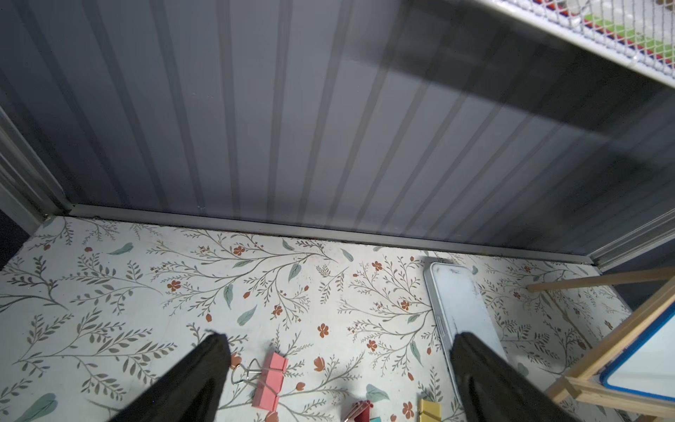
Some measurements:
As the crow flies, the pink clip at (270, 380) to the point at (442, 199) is 38.0 centimetres.
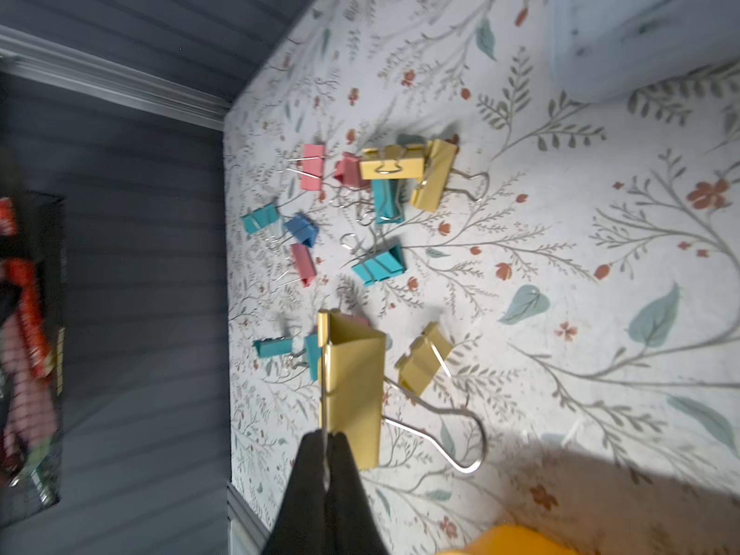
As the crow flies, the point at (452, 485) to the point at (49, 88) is 76.5 centimetres.
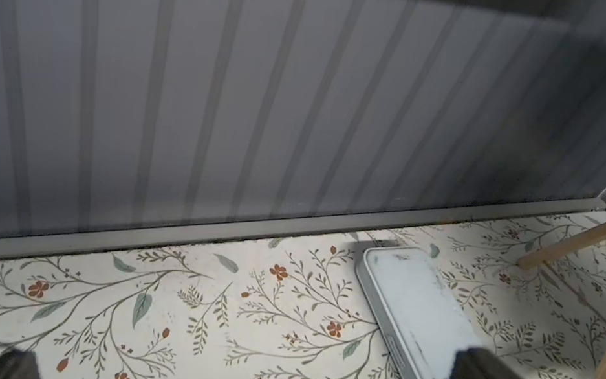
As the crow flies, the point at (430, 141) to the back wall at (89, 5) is 42.5 centimetres.
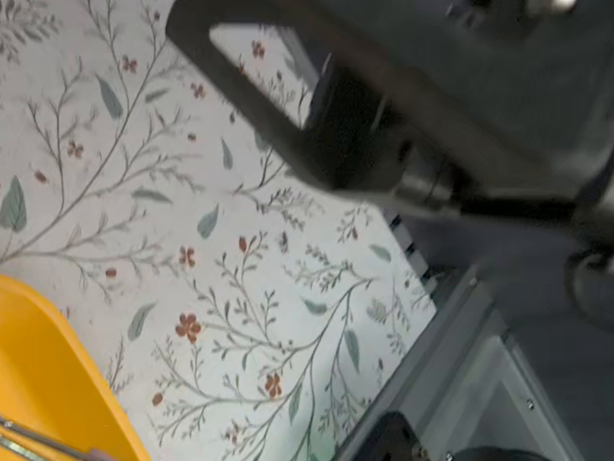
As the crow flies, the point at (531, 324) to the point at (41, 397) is 52.0 centimetres.
